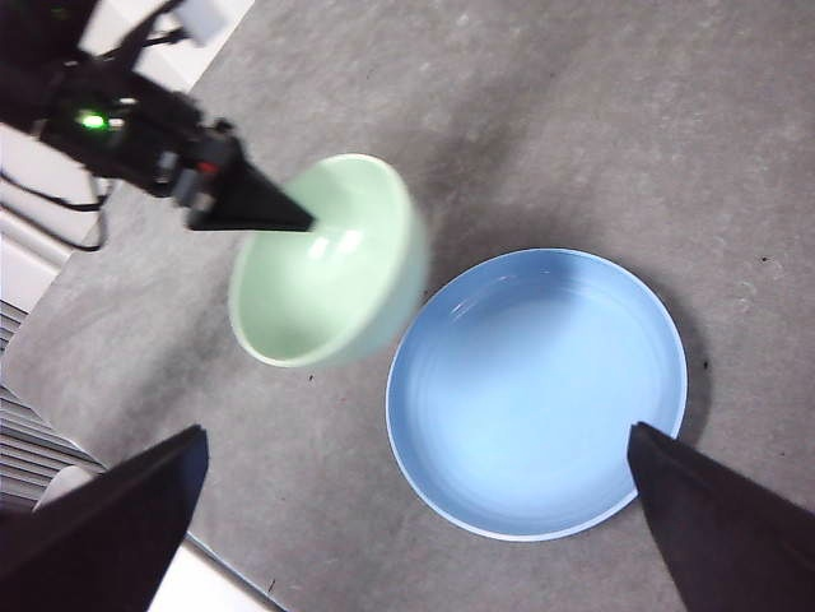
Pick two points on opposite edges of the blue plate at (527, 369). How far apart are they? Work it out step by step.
Physical span ~ 19.4 cm
Edge pixels: (450, 519), (618, 267)
Span in the image = sqrt((618 - 450)**2 + (519 - 267)**2) = 303 px
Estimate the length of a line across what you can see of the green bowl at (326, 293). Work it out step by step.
Physical span ~ 14.4 cm
Edge pixels: (269, 362), (399, 178)
Span in the image = sqrt((399 - 269)**2 + (362 - 178)**2) = 225 px
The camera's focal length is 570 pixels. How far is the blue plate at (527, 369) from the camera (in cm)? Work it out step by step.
Distance = focal length * physical span / span in the image = 570 * 19.4 / 303 = 36.5 cm
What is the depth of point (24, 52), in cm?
30.1
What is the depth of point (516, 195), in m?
0.48
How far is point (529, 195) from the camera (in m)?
0.48
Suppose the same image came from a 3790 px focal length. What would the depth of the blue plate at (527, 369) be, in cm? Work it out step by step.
Distance = focal length * physical span / span in the image = 3790 * 19.4 / 303 = 242.7 cm
